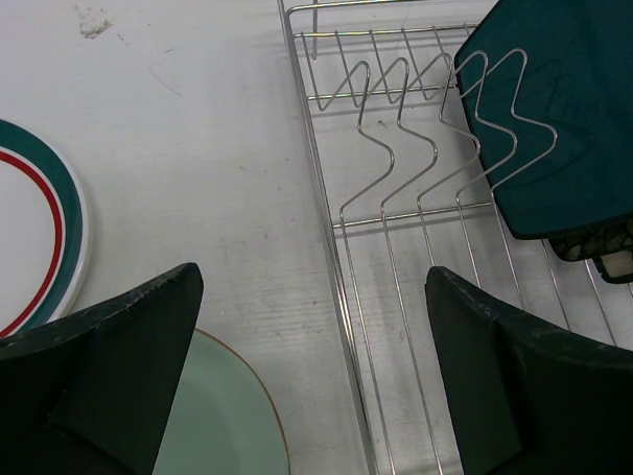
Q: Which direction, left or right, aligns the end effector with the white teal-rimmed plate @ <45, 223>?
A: left
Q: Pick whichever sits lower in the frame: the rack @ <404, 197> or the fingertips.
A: the fingertips
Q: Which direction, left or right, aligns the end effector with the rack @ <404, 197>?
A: right
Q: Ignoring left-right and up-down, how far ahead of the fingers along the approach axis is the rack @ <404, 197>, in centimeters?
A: 15.1 centimeters
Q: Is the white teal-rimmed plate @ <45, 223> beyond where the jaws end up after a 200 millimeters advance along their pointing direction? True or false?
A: false
